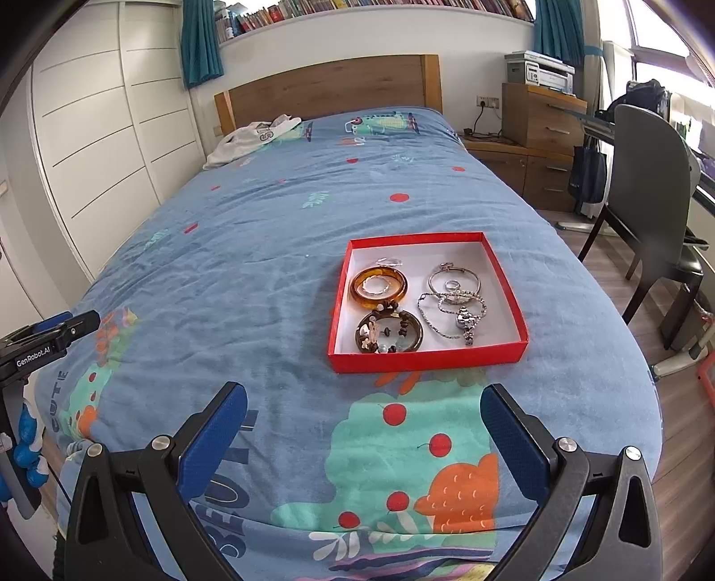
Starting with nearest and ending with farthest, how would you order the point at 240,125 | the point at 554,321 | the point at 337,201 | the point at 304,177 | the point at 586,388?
1. the point at 586,388
2. the point at 554,321
3. the point at 337,201
4. the point at 304,177
5. the point at 240,125

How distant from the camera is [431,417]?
0.760 ft

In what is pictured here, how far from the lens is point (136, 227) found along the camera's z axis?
113.6cm

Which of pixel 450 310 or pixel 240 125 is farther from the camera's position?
pixel 240 125

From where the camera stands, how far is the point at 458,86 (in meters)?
1.340

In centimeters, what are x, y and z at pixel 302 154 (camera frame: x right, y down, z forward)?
(-25.8, -63.2, 101.9)

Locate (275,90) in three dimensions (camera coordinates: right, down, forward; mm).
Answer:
(-603, -1460, 1385)

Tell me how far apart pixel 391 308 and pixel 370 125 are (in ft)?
4.196

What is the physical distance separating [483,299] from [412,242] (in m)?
0.137

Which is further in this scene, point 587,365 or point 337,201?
point 337,201

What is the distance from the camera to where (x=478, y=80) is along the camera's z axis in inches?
50.63

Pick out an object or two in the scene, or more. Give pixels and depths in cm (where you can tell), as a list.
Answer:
- red jewelry box (427, 356): 25.8 cm
- beaded bracelet (389, 332)
- amber bangle (379, 284)
- grey chair (648, 188)
- wooden dresser (543, 134): 117.2 cm

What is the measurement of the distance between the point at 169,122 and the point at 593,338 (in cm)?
233.1

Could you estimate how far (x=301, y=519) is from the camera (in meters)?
0.188

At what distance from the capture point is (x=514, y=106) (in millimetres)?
1229

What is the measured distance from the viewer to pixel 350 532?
17.9 cm

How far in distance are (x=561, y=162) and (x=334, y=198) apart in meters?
1.623

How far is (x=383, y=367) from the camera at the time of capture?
27.7cm
